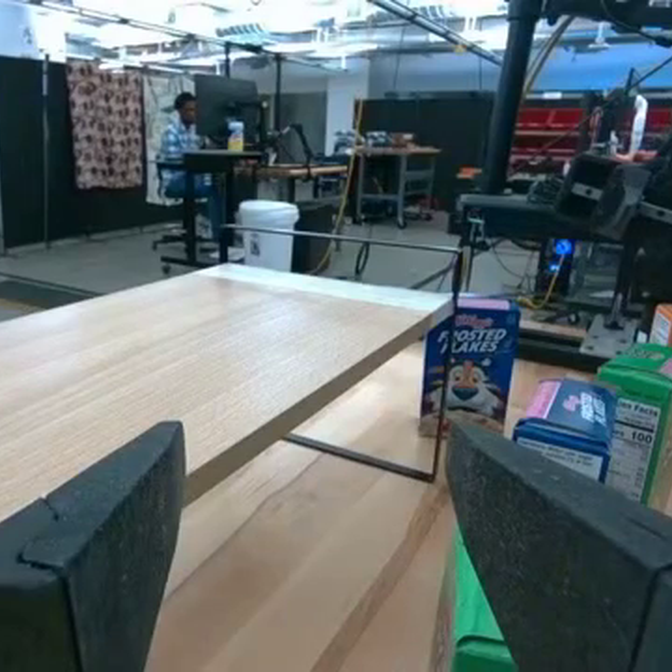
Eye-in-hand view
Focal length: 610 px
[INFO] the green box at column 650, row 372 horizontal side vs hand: right
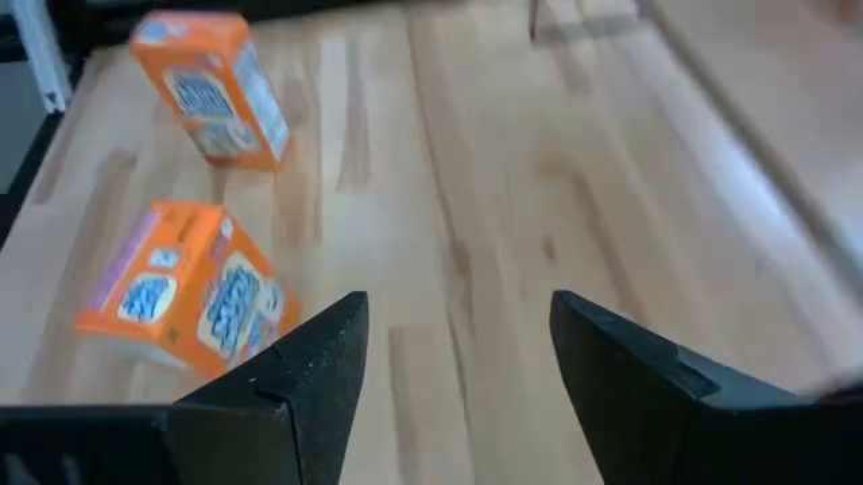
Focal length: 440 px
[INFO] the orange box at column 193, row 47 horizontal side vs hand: left
